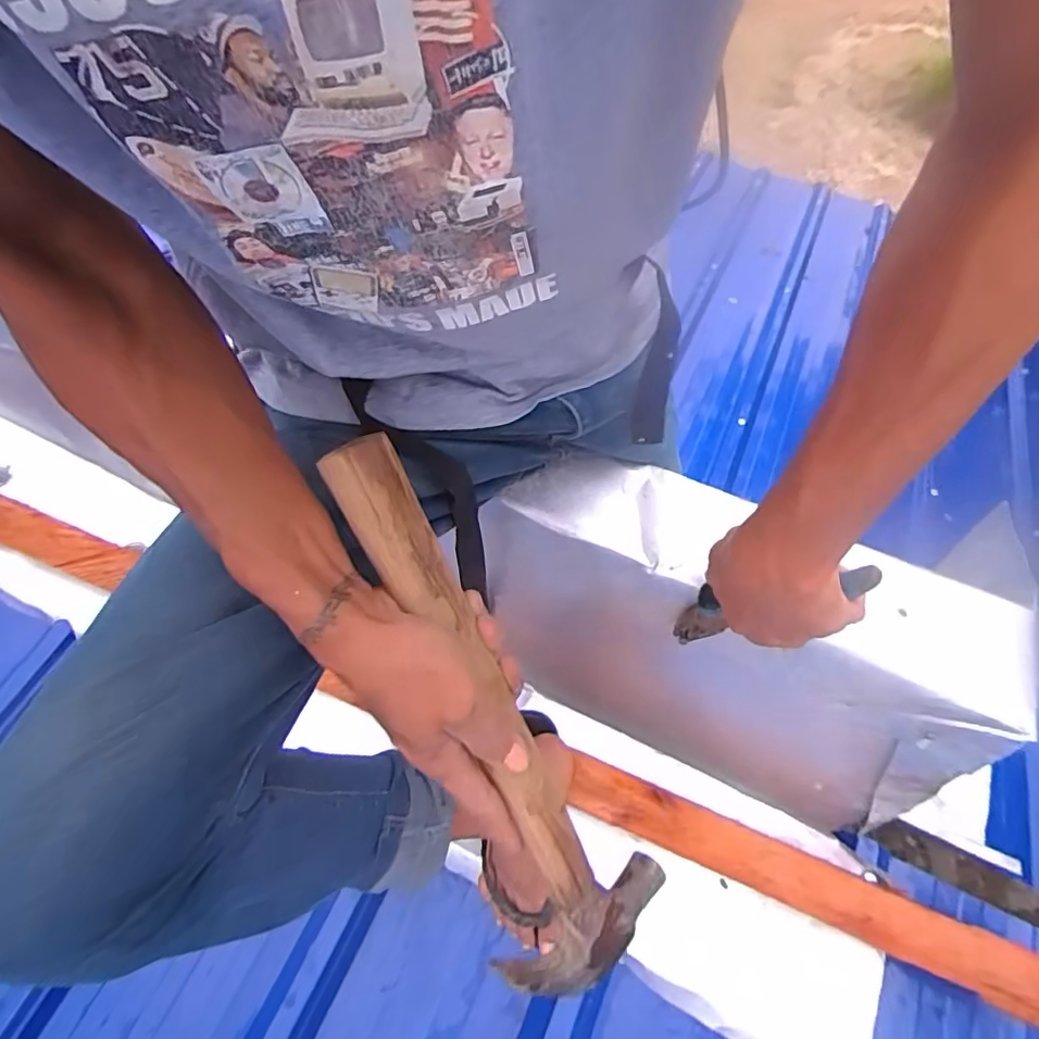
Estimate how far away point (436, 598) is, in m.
0.327
